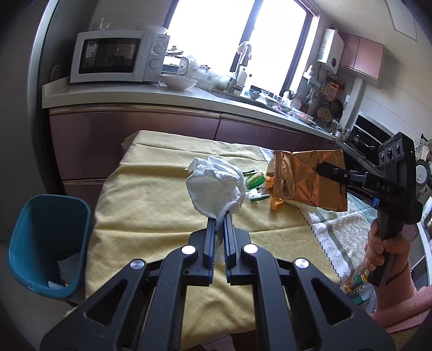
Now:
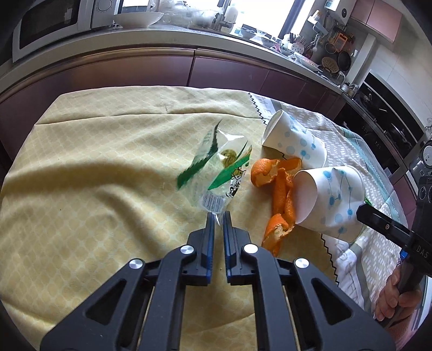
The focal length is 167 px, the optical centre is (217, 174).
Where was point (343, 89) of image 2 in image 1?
[337, 135]
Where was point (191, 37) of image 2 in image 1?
[218, 105]
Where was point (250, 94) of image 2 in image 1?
[258, 148]
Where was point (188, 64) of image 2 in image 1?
[215, 125]
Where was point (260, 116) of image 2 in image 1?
[265, 160]
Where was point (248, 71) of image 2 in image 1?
[256, 130]
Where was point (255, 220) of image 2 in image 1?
[265, 199]
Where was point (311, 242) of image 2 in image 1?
[294, 212]
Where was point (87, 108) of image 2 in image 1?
[171, 144]
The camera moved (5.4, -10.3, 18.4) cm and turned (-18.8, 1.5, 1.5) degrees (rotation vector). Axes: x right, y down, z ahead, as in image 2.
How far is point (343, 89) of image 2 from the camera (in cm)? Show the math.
Same point in image 1: (337, 135)
Lens distortion: too large to triangulate
Depth by eye ≈ 117.8 cm
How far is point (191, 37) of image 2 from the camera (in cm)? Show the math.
Same point in image 1: (218, 105)
Lens distortion: too large to triangulate
Depth by eye ≈ 34.2 cm
